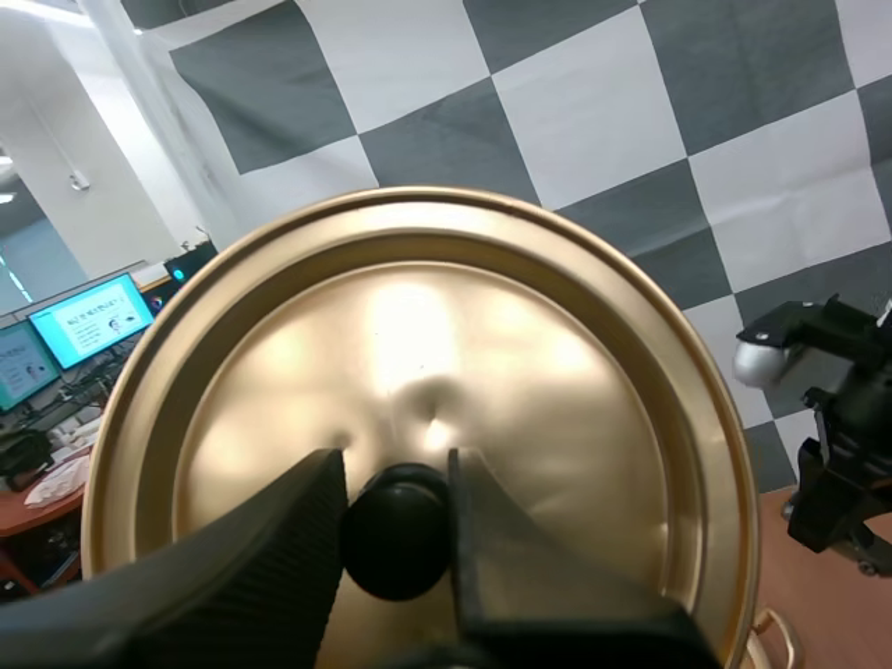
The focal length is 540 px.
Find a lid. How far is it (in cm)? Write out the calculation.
Position in the image: (392, 326)
Edges: (130, 359), (745, 448)
Size in the image = √((745 - 130)² + (448 - 359)²) = 621 px
Physical size ≈ 16.7 cm
Distance = focal length × physical size / size in the image = 540 × 16.7 / 621 = 14.5 cm
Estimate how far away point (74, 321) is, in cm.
304.4
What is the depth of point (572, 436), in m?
0.150
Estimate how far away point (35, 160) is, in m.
3.894
